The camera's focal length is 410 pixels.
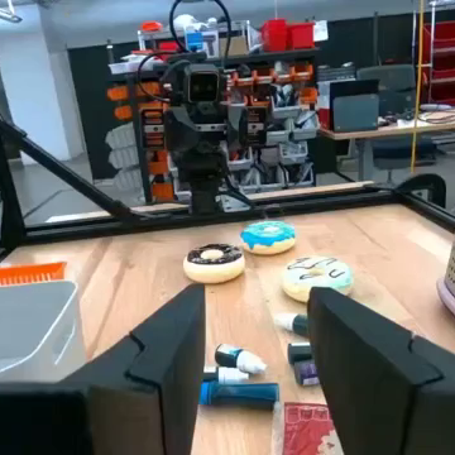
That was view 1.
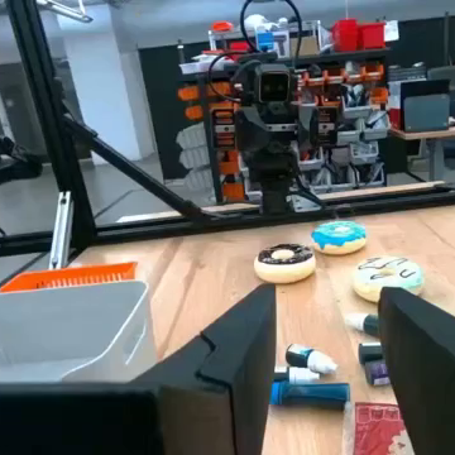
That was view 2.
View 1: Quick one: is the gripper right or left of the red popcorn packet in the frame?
left
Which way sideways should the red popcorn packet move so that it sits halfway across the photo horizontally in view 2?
left
